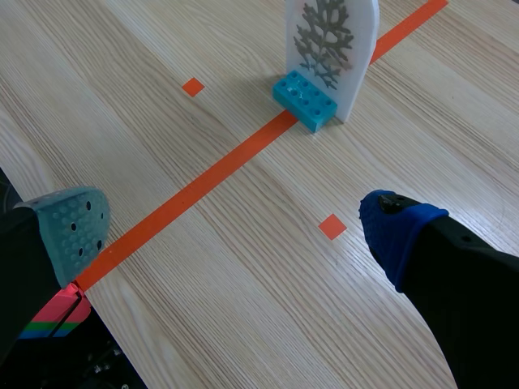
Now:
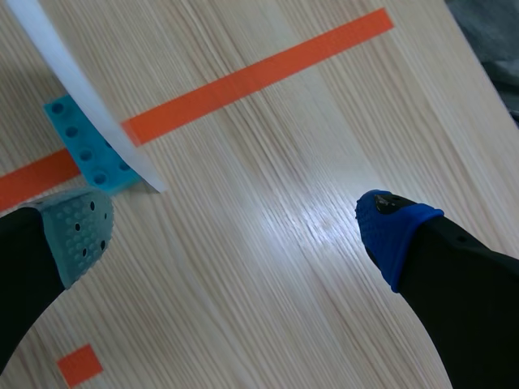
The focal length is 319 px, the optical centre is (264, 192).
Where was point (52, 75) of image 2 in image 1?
[263, 77]
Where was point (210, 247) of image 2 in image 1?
[385, 148]
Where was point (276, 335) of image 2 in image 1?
[450, 194]
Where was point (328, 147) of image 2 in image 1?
[436, 78]
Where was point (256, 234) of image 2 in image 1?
[411, 135]
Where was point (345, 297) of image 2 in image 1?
[488, 163]
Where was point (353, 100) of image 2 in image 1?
[441, 48]
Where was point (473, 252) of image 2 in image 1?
on the gripper
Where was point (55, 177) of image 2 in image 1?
[283, 127]
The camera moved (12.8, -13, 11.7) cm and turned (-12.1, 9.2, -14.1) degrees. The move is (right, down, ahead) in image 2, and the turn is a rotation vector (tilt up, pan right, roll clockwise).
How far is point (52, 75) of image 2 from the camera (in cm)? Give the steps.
Same point in image 1: (263, 77)
Lens distortion: small
Corrected for the turn = (263, 77) rotated by (12.1, -9.2, 14.1) degrees = (249, -10)
Parallax in x = 249 − 52 = 197 px
Pixels from centre = 249 − 264 = -15 px
Depth = (focal length × move right − pixels from centre × move ahead) / parallax = (319 × 12.8 − (-15) × 11.7) / 197 = (4083.2 − (-175.5)) / 197 = 4258.7 / 197 = 21.6 cm
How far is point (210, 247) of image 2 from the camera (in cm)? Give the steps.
Same point in image 1: (385, 148)
Lens distortion: small
Corrected for the turn = (385, 148) rotated by (12.1, -9.2, 14.1) degrees = (349, 106)
Parallax in y = 106 − 247 = -141 px
Pixels from centre = 106 − 192 = -86 px
Depth = (focal length × move down − pixels from centre × move ahead) / parallax = (319 × (-13) − (-86) × 11.7) / (-141) = (-4147 − (-1006.2)) / (-141) = -3140.8 / (-141) = 22.3 cm
